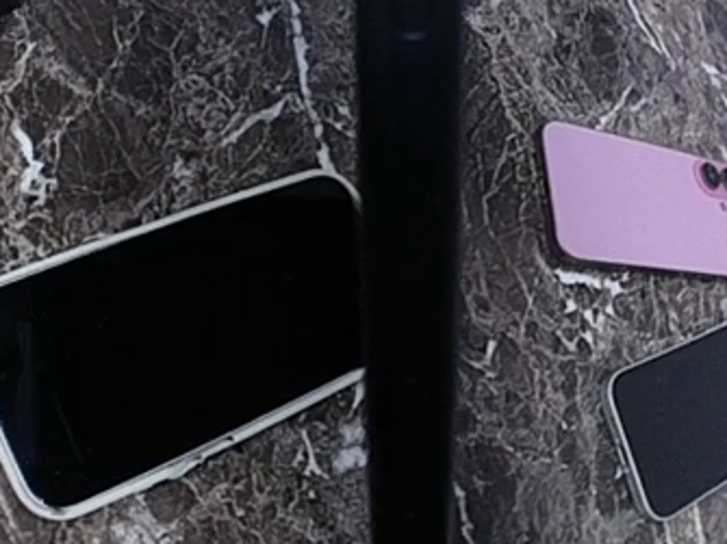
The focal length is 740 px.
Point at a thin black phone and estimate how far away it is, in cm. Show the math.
Pixel: (198, 337)
Edges: (139, 229), (224, 449)
Apparent size = √((224 - 139)² + (449 - 229)²) = 236 px
True size ≈ 7.5 cm
Depth = focal length · true size / apparent size = 740 · 7.5 / 236 = 23.5 cm
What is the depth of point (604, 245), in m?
0.331
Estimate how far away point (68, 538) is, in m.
0.196
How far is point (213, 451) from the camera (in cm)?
22.2
